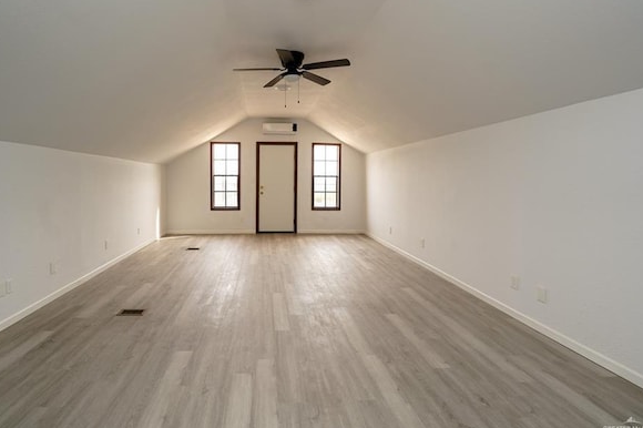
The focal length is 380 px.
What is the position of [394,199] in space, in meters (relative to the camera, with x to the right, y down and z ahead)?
(1.35, -0.28, 7.06)

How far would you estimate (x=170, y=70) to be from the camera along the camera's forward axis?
3562 mm

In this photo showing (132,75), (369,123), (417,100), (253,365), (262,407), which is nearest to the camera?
(262,407)

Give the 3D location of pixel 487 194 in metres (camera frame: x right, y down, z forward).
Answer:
(1.77, -0.21, 4.06)

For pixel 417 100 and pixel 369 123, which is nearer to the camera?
pixel 417 100

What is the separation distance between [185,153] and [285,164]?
2262mm

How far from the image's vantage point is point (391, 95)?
4.63m

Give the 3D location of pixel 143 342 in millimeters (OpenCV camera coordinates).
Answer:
(-1399, 1004, 2933)

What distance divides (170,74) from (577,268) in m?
3.94

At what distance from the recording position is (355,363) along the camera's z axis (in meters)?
2.68

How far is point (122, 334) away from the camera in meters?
3.06

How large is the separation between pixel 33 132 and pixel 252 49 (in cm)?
220

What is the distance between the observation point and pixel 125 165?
5.90m

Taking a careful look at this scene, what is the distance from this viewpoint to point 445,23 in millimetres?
2829

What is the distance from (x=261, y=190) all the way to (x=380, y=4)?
606 cm

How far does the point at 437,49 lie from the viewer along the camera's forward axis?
3.18 metres

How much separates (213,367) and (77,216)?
116 inches

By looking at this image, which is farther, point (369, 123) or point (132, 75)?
point (369, 123)

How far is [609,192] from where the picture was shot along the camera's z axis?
264cm

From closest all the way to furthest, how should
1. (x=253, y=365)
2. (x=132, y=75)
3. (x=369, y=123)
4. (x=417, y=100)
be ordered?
(x=253, y=365) → (x=132, y=75) → (x=417, y=100) → (x=369, y=123)

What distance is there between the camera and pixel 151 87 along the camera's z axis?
3669mm

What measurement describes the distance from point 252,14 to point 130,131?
2.33m

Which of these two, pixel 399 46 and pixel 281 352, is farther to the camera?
pixel 399 46
